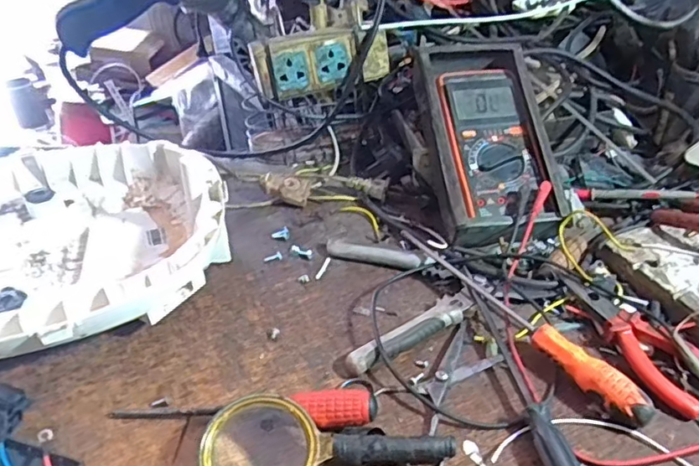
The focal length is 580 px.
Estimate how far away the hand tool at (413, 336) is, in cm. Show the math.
Edge pixels: (345, 370), (470, 299)
True size across the line of sight ≈ 11.1 cm
Apparent size = sqrt((470 - 345)^2 + (370 - 299)^2) = 144 px
Depth = focal length * true size / apparent size = 580 * 11.1 / 144 = 44.7 cm
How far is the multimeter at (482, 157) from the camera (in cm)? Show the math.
Edge pixels: (472, 44), (507, 238)
True size across the line of sight ≈ 19.3 cm
Apparent size = sqrt((507 - 472)^2 + (238 - 44)^2) = 197 px
Depth = focal length * true size / apparent size = 580 * 19.3 / 197 = 56.8 cm
